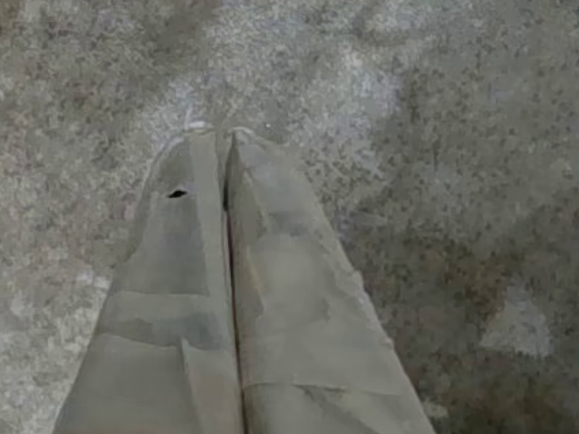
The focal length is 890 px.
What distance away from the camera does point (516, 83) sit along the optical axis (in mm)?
544

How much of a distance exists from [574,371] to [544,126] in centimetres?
15.3

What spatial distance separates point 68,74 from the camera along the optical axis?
497 millimetres

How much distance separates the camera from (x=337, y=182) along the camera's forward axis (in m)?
0.535

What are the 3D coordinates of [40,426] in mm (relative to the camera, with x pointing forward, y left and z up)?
(526, 153, -129)

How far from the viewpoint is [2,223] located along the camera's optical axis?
50.3 cm

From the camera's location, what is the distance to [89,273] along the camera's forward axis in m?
0.516

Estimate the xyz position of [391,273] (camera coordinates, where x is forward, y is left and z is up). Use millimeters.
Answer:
(549, -58, -34)

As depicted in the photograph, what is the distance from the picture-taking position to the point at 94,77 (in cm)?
50.0

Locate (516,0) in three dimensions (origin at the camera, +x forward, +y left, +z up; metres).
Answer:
(0.537, -0.128, 0.125)

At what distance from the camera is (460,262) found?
55.6cm

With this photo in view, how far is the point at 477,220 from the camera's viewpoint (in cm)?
55.3

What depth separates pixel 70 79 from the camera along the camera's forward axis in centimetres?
49.8
